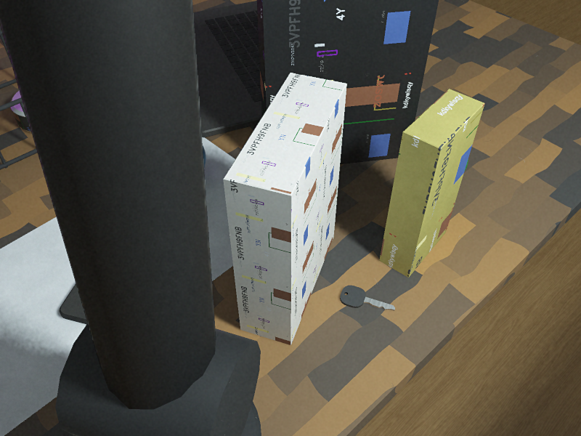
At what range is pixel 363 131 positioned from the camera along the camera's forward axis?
73.0 centimetres

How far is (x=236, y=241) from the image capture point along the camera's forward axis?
19.04 inches

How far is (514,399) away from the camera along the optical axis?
152.1 centimetres

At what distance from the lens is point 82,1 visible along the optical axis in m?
0.20

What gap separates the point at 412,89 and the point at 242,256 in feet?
1.10

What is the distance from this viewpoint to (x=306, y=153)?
45.2 cm

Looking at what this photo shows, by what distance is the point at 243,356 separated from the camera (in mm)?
388

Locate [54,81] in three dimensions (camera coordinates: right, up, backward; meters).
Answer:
(-0.090, 0.052, -0.218)

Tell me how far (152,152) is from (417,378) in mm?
1456

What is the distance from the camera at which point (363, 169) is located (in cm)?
75.8

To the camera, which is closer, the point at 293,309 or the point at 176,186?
the point at 176,186

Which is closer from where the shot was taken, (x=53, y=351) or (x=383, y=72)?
(x=53, y=351)

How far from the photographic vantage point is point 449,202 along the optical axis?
0.62 meters

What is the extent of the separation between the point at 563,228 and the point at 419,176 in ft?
5.33

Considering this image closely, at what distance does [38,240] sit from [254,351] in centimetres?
37.8

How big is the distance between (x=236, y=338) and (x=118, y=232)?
0.17m

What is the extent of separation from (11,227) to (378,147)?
0.47 metres

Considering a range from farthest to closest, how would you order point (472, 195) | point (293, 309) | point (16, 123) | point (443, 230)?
point (16, 123) → point (472, 195) → point (443, 230) → point (293, 309)

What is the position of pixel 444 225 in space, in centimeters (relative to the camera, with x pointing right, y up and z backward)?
(17.9, -0.9, -65.8)

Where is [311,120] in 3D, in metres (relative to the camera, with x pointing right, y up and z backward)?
(0.018, 0.082, -0.481)

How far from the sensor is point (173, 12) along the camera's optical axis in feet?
0.72

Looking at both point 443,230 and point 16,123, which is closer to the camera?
point 443,230

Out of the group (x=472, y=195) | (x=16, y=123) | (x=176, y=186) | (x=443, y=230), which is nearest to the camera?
(x=176, y=186)
